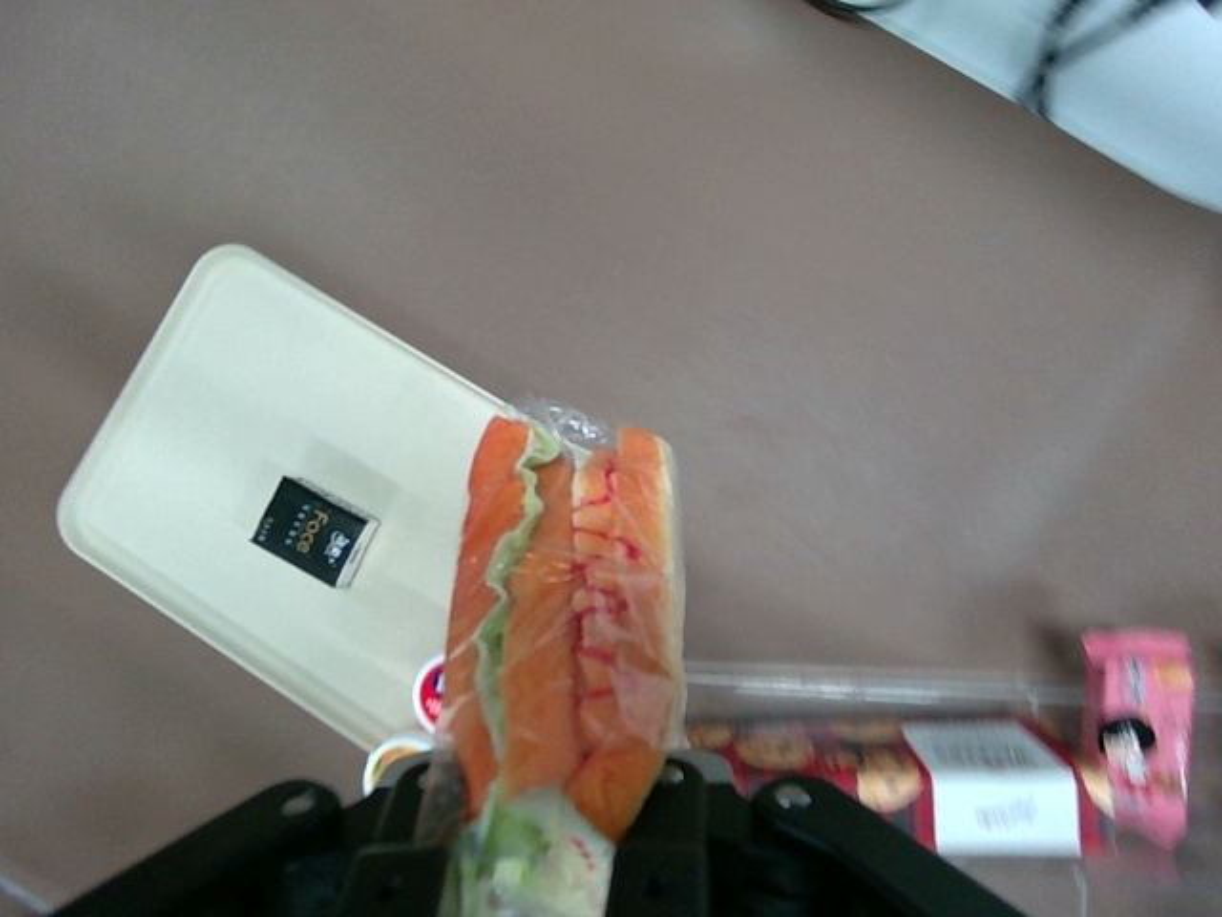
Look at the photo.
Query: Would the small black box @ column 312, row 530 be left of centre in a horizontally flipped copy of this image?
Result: No
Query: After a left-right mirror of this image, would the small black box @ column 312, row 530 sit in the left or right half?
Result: Right
